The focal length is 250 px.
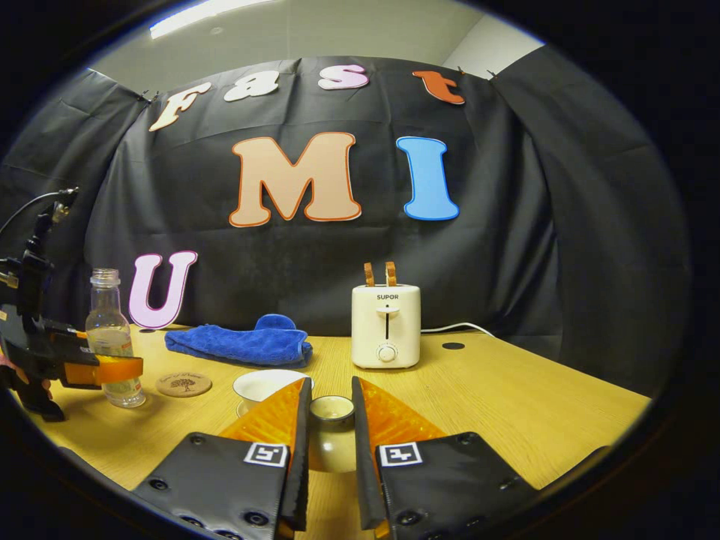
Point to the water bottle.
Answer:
(109,337)

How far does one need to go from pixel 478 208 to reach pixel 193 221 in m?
0.885

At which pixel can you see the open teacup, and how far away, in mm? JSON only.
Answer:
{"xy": [263, 383], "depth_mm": 243}

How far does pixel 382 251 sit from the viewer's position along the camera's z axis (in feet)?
2.168

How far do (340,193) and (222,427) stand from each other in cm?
62.8

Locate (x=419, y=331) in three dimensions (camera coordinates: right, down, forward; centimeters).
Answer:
(11.2, 12.8, 42.1)

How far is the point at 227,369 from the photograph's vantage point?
36.2 centimetres

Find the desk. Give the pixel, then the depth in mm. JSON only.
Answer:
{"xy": [514, 405], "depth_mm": 225}

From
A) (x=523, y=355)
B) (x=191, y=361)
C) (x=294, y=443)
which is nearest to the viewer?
(x=294, y=443)

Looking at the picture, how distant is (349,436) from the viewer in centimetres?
9.1

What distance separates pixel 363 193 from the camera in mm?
633

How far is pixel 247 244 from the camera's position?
0.632 metres

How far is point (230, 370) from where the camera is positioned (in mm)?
360

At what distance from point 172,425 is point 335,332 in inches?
20.94

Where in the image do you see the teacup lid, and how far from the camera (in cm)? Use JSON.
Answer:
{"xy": [331, 432], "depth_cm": 9.4}

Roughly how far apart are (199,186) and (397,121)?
676mm

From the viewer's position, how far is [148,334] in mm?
477

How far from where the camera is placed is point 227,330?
20.74 inches

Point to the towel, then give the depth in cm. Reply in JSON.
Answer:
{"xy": [240, 343], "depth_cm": 43.8}

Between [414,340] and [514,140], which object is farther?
[514,140]

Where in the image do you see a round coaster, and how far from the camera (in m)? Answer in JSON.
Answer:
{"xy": [184, 385], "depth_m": 0.255}

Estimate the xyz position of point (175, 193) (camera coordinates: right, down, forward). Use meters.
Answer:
(-0.615, -0.304, 0.605)

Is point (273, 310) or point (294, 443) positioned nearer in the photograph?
point (294, 443)
